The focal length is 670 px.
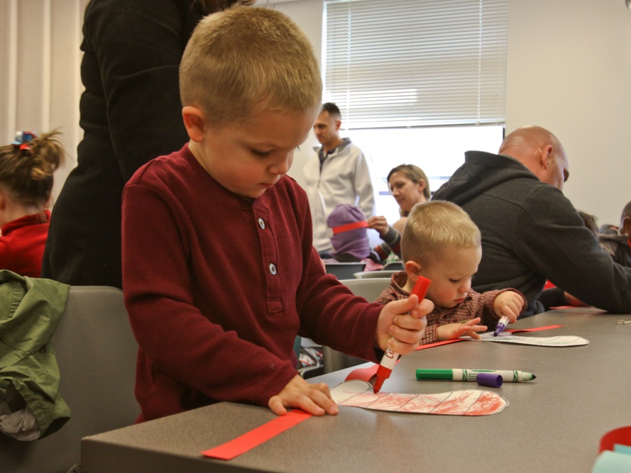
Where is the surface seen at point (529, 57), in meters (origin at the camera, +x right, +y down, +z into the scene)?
(1.92, -1.61, 6.05)

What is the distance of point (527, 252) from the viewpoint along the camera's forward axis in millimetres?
2097

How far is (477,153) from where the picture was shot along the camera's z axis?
2.27 m

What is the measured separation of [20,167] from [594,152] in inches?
195

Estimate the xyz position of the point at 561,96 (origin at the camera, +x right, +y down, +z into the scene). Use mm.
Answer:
(2161, -1233, 5939)

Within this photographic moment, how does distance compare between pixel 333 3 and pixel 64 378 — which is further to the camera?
pixel 333 3

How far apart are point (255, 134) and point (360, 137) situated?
5878 mm

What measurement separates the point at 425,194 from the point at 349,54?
2.43m

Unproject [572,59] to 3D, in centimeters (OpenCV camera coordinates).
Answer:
(224, -155, 590)

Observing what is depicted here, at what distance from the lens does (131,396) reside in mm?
1350

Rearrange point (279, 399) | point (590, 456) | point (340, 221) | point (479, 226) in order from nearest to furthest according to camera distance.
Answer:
point (590, 456), point (279, 399), point (479, 226), point (340, 221)

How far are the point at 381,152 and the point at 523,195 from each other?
15.0ft

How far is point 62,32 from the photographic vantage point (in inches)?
236

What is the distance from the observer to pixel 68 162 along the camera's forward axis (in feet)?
19.4

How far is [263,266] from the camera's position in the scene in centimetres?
102

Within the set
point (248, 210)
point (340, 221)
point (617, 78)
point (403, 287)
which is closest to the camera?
point (248, 210)

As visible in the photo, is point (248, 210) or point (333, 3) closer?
point (248, 210)

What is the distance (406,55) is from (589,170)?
6.56ft

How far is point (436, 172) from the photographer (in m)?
6.37

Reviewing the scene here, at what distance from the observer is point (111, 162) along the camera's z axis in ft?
4.40

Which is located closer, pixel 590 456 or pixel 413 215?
pixel 590 456

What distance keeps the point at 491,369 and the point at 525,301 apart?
2.99 feet

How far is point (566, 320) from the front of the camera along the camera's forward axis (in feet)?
6.16
